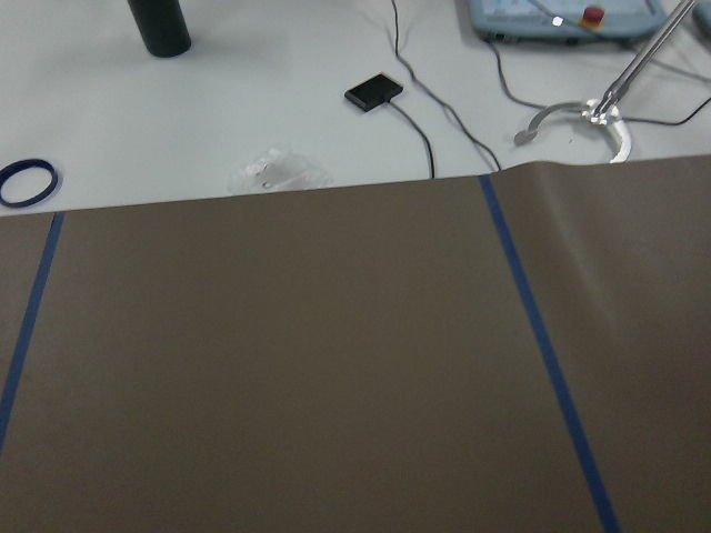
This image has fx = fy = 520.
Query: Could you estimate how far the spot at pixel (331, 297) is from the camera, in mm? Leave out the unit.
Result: 383
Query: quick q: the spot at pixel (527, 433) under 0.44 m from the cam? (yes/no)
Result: yes
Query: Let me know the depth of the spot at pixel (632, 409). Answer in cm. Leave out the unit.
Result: 33.9
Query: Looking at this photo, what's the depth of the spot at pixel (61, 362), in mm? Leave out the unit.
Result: 365
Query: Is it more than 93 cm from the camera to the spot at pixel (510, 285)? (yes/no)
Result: no
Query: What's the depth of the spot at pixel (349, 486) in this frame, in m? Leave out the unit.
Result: 0.319
